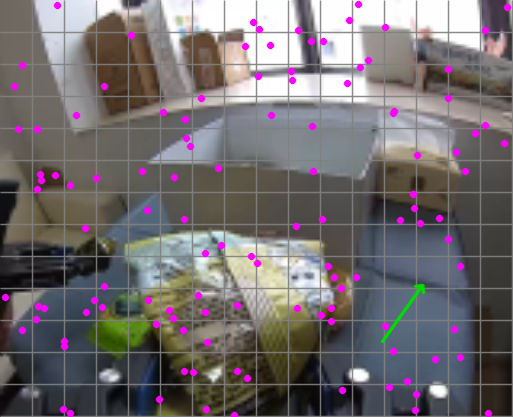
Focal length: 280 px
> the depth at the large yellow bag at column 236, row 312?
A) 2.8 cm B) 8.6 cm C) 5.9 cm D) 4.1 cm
B) 8.6 cm
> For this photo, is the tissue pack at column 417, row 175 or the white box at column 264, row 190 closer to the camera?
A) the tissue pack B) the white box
B) the white box
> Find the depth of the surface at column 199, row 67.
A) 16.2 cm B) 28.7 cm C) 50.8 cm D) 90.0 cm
D) 90.0 cm
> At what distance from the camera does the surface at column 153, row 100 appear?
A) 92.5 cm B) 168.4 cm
A) 92.5 cm
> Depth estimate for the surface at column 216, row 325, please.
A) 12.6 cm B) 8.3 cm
B) 8.3 cm
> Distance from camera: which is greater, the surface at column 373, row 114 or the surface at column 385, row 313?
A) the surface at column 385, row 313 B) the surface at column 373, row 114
B) the surface at column 373, row 114
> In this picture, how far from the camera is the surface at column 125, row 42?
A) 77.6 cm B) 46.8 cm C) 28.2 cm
A) 77.6 cm
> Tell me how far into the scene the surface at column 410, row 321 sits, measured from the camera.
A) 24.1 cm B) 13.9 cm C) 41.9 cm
A) 24.1 cm
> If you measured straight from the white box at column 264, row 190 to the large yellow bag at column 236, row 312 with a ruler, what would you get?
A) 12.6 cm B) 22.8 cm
B) 22.8 cm
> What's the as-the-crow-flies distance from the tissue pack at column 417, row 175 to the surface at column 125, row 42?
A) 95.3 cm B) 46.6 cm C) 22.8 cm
A) 95.3 cm
